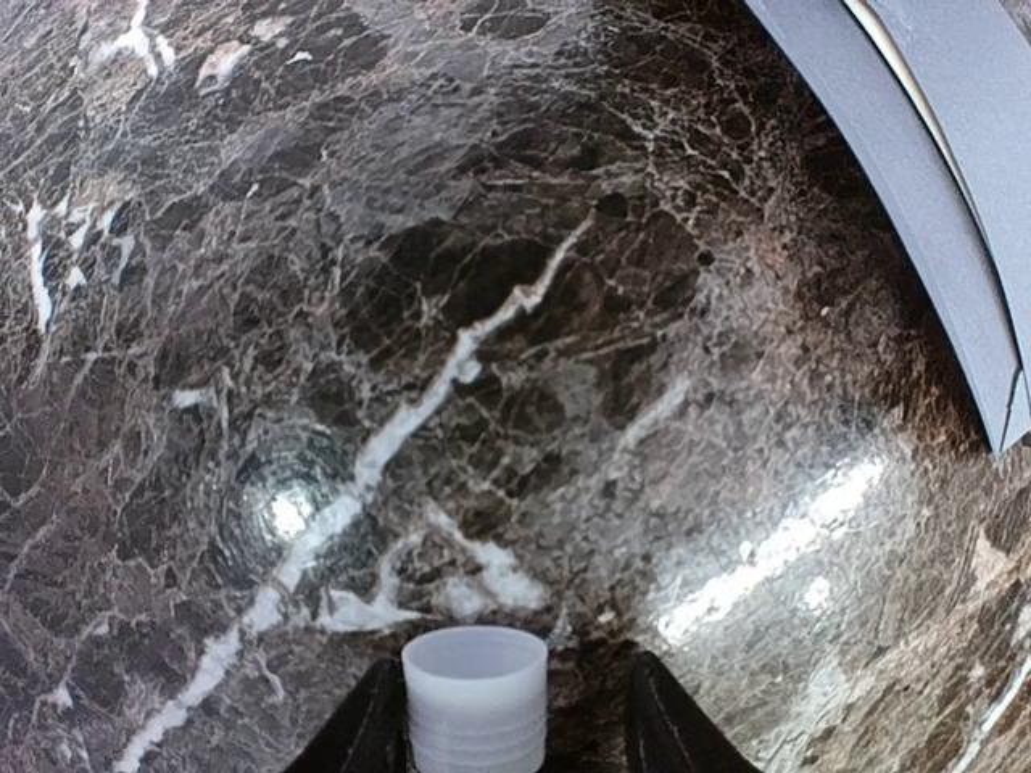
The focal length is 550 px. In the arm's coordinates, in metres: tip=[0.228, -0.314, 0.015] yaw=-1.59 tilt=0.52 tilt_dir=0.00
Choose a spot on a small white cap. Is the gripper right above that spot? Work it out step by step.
Small white cap: pixel (474, 677)
Where the gripper would land: (515, 681)
Offset right in the picture ≈ -0.006 m
Offset up in the picture ≈ 0.007 m
Picture right, in the arm's axes = (cos(yaw), sin(yaw)) = (cos(-1.59), sin(-1.59)) = (-0.019, -1.000)
Picture up, in the arm's axes = (-sin(yaw), cos(yaw)) = (1.000, -0.019)
Move = offset right · picture right + offset up · picture up = -0.006 · (-0.019, -1.000) + 0.007 · (1.000, -0.019) = (0.007, 0.006) m
Target = tip + move = (0.228, -0.314) + (0.007, 0.006) = (0.235, -0.308) m
Distance to move = √(0.007² + 0.006²) = 0.009 m
Lined up (within 0.02 m)? 0.009 < 0.02, so yes
